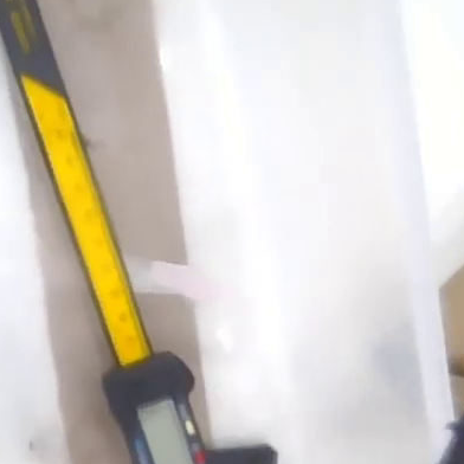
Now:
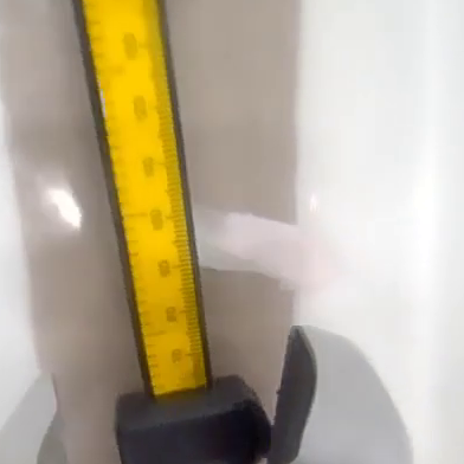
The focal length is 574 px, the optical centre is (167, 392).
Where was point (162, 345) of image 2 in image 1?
[121, 335]
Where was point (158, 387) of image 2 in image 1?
[122, 360]
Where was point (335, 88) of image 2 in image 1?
[197, 195]
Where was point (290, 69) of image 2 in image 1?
[173, 188]
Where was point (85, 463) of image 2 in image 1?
[83, 420]
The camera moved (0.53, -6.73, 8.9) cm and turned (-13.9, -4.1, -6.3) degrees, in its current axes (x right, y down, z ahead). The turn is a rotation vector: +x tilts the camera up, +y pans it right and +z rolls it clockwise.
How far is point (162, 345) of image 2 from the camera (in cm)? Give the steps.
Same point in image 1: (121, 335)
Lens distortion: small
With the camera's turn undone = (121, 335) rotated by (13.9, 4.1, 6.3) degrees = (176, 186)
Disparity in y = 186 - 345 = -159 px
Pixels from centre = 186 - 392 = -206 px
Depth = (focal length * move down - pixels from centre * move ahead) / disparity = (574 * (-6.73) - (-206) * 8.9) / (-159) = (-3863.02 - (-1833.4)) / (-159) = -2029.62 / (-159) = 12.8 cm
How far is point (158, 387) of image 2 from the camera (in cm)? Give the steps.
Same point in image 1: (122, 360)
Lens distortion: small
With the camera's turn undone = (122, 360) rotated by (13.9, 4.1, 6.3) degrees = (174, 213)
Disparity in y = 213 - 387 = -174 px
Pixels from centre = 213 - 392 = -179 px
Depth = (focal length * move down - pixels from centre * move ahead) / disparity = (574 * (-6.73) - (-179) * 8.9) / (-174) = (-3863.02 - (-1593.1)) / (-174) = -2269.92 / (-174) = 13.0 cm
